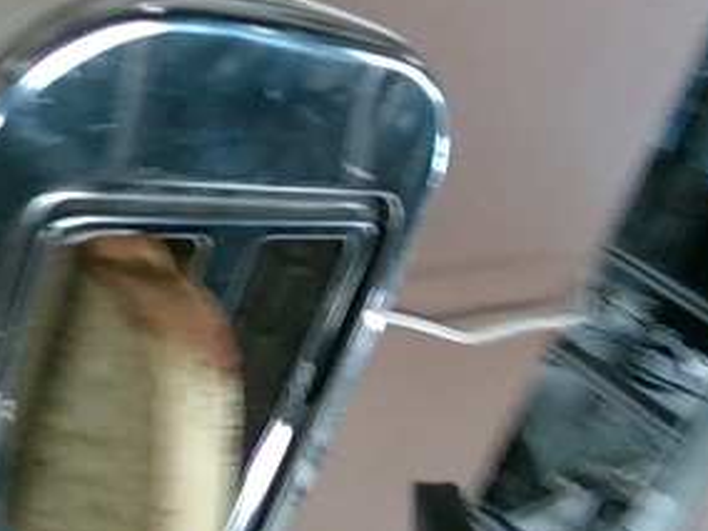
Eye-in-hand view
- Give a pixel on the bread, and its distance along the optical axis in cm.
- (x=123, y=447), 22 cm
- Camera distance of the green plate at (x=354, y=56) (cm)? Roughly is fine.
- I don't see a green plate.
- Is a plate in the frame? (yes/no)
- no
